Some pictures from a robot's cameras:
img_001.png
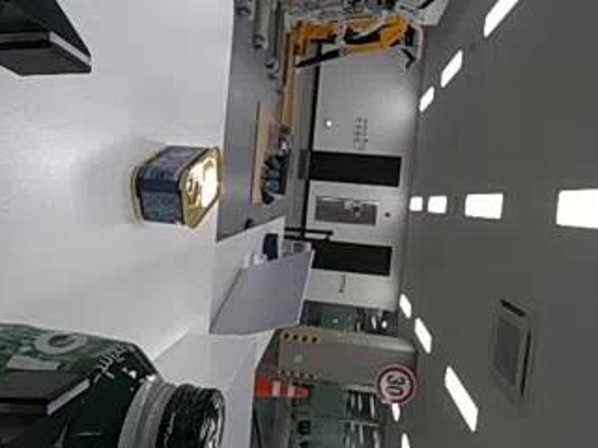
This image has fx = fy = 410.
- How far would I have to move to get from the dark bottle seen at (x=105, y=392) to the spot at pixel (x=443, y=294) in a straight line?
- 713.6 centimetres
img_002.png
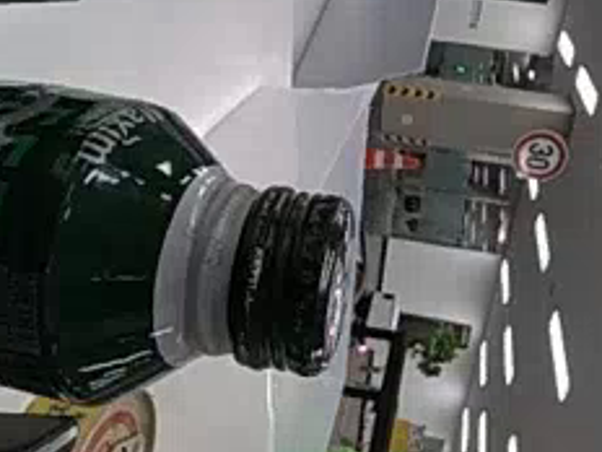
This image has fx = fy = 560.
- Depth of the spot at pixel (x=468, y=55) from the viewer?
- 1079.4 centimetres
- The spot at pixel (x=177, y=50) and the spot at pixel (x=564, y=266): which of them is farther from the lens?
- the spot at pixel (x=564, y=266)
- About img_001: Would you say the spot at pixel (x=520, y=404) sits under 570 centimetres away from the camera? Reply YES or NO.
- YES
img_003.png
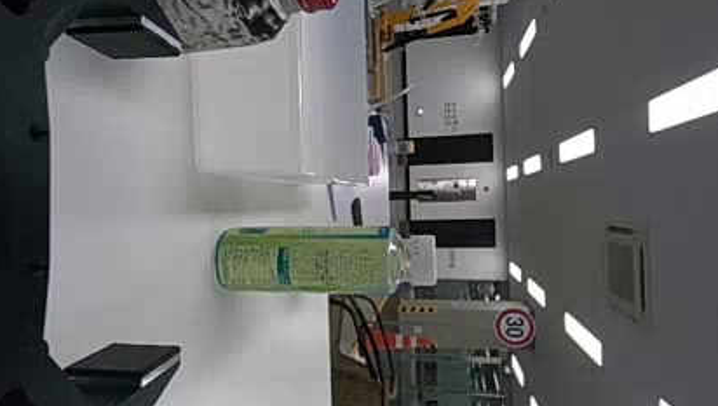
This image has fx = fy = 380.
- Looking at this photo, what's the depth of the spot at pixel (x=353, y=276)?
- 26.8 centimetres
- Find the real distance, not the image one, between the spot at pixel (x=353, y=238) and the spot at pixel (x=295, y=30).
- 14.3 centimetres
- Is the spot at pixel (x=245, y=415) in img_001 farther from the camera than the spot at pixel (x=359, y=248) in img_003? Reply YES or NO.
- YES
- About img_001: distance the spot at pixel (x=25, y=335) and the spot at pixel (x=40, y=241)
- 7.8 centimetres
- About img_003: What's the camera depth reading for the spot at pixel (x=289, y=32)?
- 24.3 centimetres
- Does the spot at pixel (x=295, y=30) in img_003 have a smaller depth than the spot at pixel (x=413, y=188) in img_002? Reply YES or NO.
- YES
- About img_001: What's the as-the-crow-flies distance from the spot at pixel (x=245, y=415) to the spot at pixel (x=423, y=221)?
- 915.5 centimetres
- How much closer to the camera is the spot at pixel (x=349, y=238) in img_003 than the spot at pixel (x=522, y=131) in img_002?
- 775.4 centimetres
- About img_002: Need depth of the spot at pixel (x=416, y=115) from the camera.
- 841.9 centimetres
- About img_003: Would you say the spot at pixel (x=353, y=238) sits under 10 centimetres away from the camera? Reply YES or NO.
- NO
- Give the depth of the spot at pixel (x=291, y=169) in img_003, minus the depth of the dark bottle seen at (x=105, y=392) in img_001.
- 6.4 centimetres
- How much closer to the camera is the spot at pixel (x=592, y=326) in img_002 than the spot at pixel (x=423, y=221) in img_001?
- 380.4 centimetres
